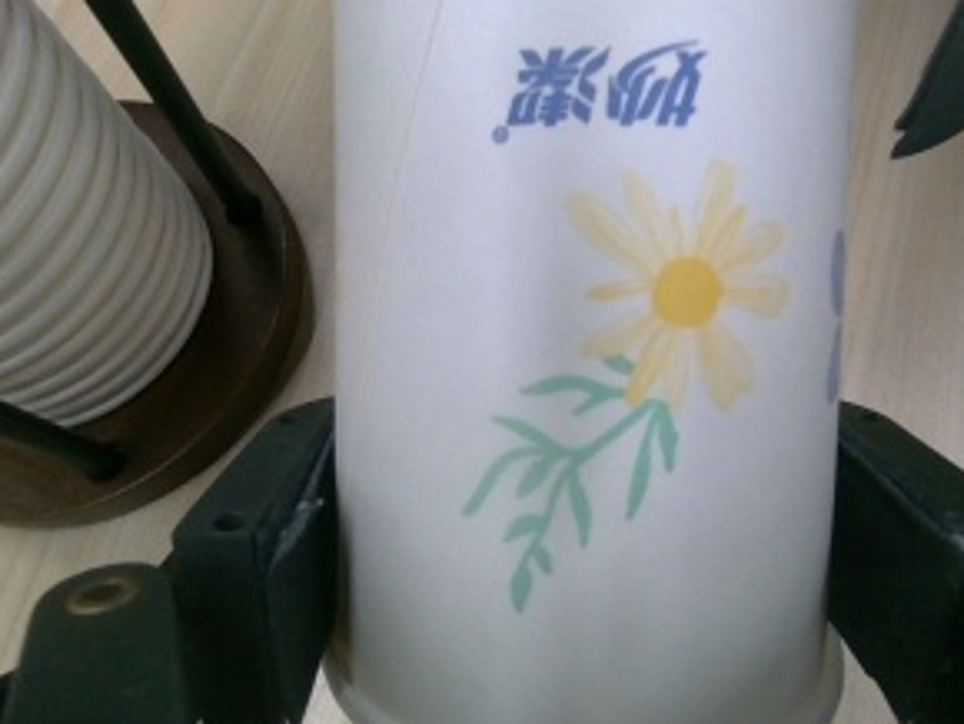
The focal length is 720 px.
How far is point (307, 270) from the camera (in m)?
0.177
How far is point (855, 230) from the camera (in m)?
0.174
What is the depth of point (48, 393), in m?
0.138
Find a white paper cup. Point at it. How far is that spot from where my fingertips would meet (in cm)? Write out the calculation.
Where the fingertips would meet: pixel (564, 446), depth ≈ 11.4 cm
White paper cup: pixel (593, 141), depth ≈ 5.2 cm
Forward = object depth - fingertip depth = 5.2 - 11.4 = -6.2 cm
Right of the fingertips ≈ -0.3 cm
Down from the fingertips ≈ -2.6 cm
Distance = √(forward² + right² + down²) = √((-6.2)² + (-0.3)² + (-2.6)²) = 6.7 cm
